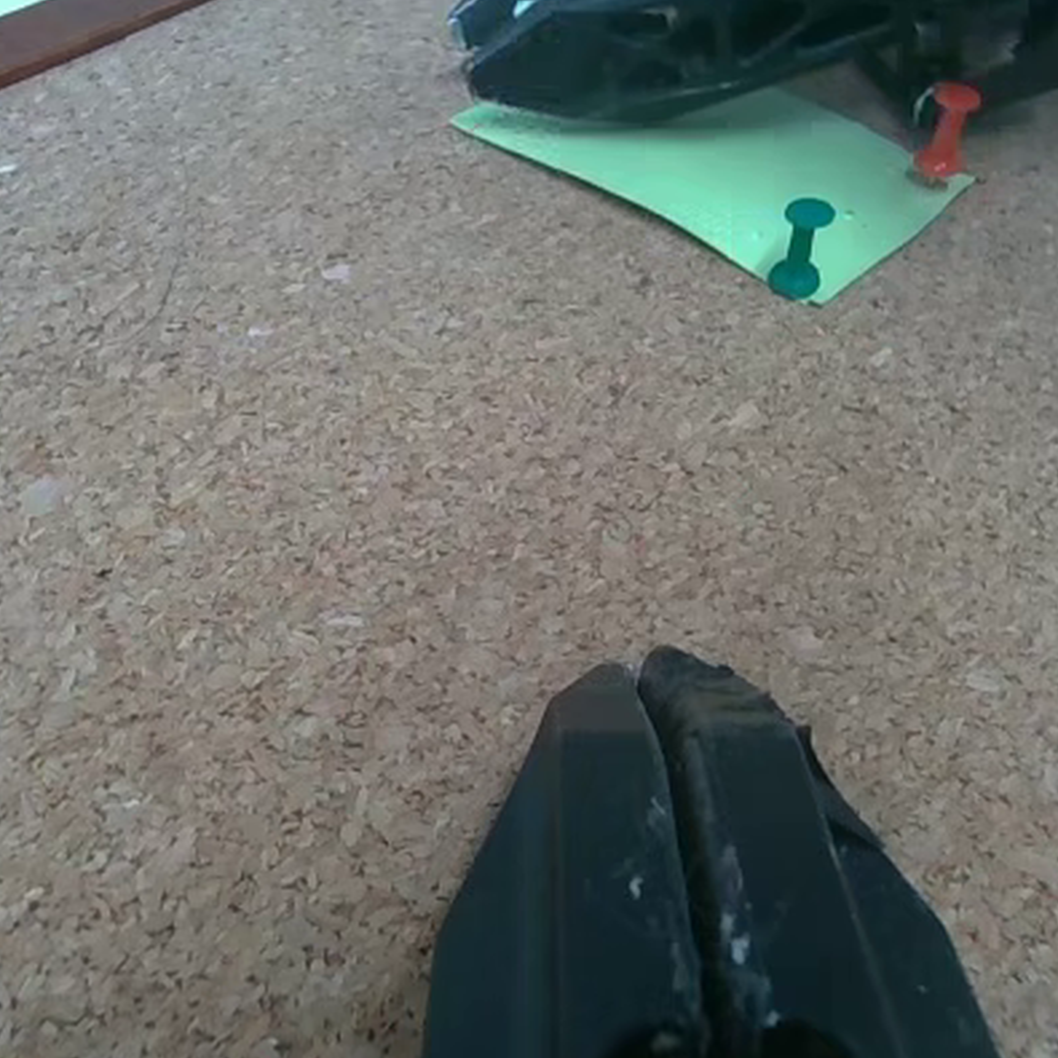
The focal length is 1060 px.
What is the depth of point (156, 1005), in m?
0.09
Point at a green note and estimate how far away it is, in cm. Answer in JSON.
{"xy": [735, 188], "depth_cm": 17.0}
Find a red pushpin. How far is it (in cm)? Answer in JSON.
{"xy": [941, 127], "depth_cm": 17.3}
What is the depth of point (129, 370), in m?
0.13
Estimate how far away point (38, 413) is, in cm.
12.8
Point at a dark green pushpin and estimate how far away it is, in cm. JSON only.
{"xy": [802, 247], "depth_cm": 15.3}
